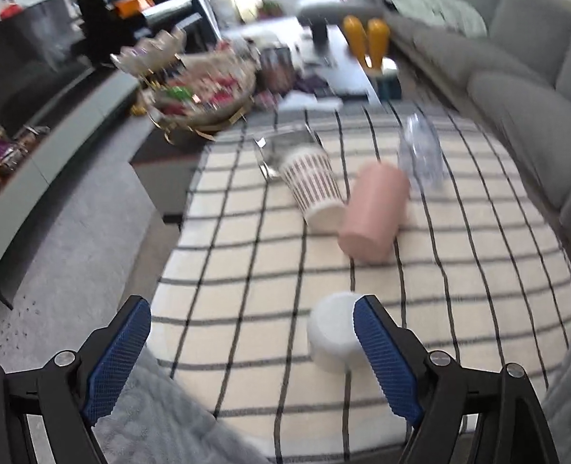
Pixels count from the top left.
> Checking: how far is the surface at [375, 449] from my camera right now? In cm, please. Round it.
21 cm.
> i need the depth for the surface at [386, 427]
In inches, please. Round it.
9 in.
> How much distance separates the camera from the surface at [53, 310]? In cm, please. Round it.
88 cm.
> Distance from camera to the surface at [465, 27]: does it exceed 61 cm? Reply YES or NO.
YES.
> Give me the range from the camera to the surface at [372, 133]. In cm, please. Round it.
50 cm.
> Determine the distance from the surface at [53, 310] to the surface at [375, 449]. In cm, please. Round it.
121 cm.
